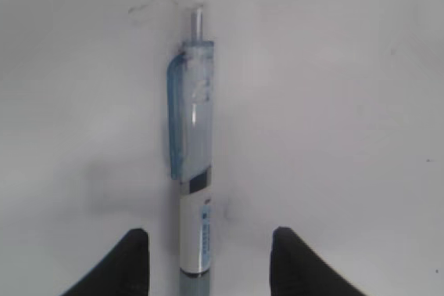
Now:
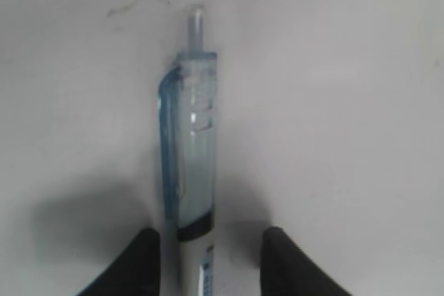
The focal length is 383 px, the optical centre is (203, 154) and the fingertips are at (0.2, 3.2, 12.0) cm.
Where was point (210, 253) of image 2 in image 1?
[208, 205]
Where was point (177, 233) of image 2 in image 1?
[179, 188]
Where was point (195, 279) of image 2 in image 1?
[194, 227]
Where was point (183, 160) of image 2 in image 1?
[186, 128]
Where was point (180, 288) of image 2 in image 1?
[181, 236]
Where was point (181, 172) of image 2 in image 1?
[184, 138]
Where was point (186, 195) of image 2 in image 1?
[188, 157]
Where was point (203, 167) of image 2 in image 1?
[202, 133]
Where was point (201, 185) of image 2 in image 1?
[200, 147]
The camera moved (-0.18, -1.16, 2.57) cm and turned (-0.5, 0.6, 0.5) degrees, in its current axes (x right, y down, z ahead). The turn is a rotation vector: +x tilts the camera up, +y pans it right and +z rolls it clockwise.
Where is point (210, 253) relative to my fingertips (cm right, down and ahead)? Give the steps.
Match in image 1: (208, 205)
Lens distortion: small
With the camera's turn undone = (208, 205) rotated by (0.5, -0.6, -0.5) degrees = (204, 202)
Shift in y = 202 - 253 = -51 px
Pixels from centre = 202 - 154 = 48 px
Depth = (focal length · move down - pixels from centre · move ahead) / shift = (383 · (-1.16) - 48 · 2.57) / (-51) = (-444.28 - 123.36) / (-51) = -567.64 / (-51) = 11.1 cm
Right of the camera = (x - centre x) · depth / focal length = (210 - 203) · 11.1 / 383 = 0.2 cm
Down from the camera = (y - centre y) · depth / focal length = (253 - 154) · 11.1 / 383 = 2.9 cm
From the fingertips = (right, down, depth) - fingertips = (0.2, 2.9, 11.1) - (0.2, 3.2, 12.0) = (0.0, -0.3, -0.9) cm
Would closing now pinch that exact spot? yes
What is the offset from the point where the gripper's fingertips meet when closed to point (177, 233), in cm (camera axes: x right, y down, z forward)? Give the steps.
Match in image 1: (179, 188)
Lens distortion: small
With the camera's turn undone = (179, 188) rotated by (0.5, -0.6, -0.5) degrees = (175, 185)
Shift in y = 185 - 233 = -48 px
Pixels from centre = 185 - 154 = 31 px
Depth = (focal length · move down - pixels from centre · move ahead) / shift = (383 · (-1.16) - 31 · 2.57) / (-48) = (-444.28 - 79.67) / (-48) = -523.95 / (-48) = 10.9 cm
Right of the camera = (x - centre x) · depth / focal length = (177 - 203) · 10.9 / 383 = -0.7 cm
Down from the camera = (y - centre y) · depth / focal length = (233 - 154) · 10.9 / 383 = 2.2 cm
From the fingertips = (right, down, depth) - fingertips = (-0.7, 2.2, 10.9) - (0.2, 3.2, 12.0) = (-0.9, -1.0, -1.1) cm
Would closing now pinch that exact spot? maybe
